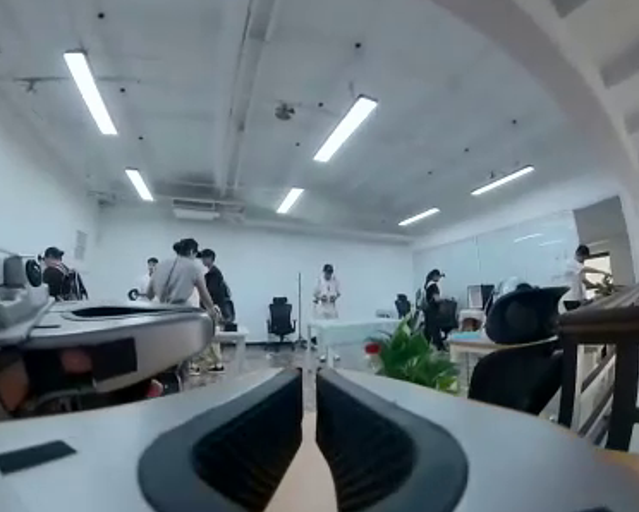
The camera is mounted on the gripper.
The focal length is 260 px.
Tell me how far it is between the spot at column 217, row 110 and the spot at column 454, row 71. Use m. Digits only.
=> 3.09
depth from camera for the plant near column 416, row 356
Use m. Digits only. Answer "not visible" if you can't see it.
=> 0.58
